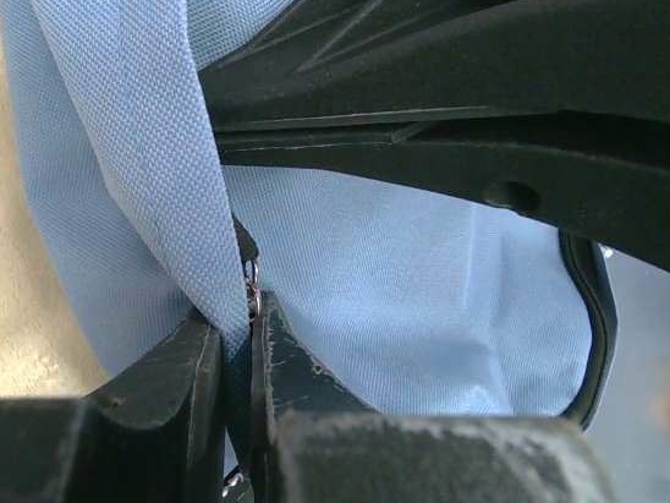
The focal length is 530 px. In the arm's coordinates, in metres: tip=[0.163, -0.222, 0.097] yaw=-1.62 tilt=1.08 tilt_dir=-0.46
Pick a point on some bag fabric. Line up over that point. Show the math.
Bag fabric: at (421, 283)
Where the gripper would land: (123, 286)
Offset right in the picture: about 0.112 m
Offset up in the picture: about 0.003 m
Picture right, in the arm's axes = (cos(yaw), sin(yaw)) = (cos(-1.62), sin(-1.62)) = (-0.049, -0.999)
Picture up, in the arm's axes = (-sin(yaw), cos(yaw)) = (0.999, -0.049)
Move = offset right * picture right + offset up * picture up = 0.112 * (-0.049, -0.999) + 0.003 * (0.999, -0.049) = (-0.002, -0.112) m
Goal = tip + move = (0.163, -0.222) + (-0.002, -0.112) = (0.161, -0.334) m
Length of the move = sqrt((-0.002)^2 + (-0.112)^2) = 0.112 m
Lined up before moving (within 0.02 m)? 0.112 >= 0.02, so no
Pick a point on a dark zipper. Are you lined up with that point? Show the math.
Dark zipper: at (600, 313)
Where the gripper would land: (123, 286)
Offset right in the picture: about 0.228 m
Offset up in the picture: about -0.015 m
Picture right, in the arm's axes = (cos(yaw), sin(yaw)) = (cos(-1.62), sin(-1.62)) = (-0.049, -0.999)
Picture up, in the arm's axes = (-sin(yaw), cos(yaw)) = (0.999, -0.049)
Move = offset right * picture right + offset up * picture up = 0.228 * (-0.049, -0.999) + (-0.015) * (0.999, -0.049) = (-0.026, -0.227) m
Goal = tip + move = (0.163, -0.222) + (-0.026, -0.227) = (0.137, -0.449) m
Length of the move = sqrt((-0.026)^2 + (-0.227)^2) = 0.228 m
Lined up (within 0.02 m)? 0.228 >= 0.02, so no
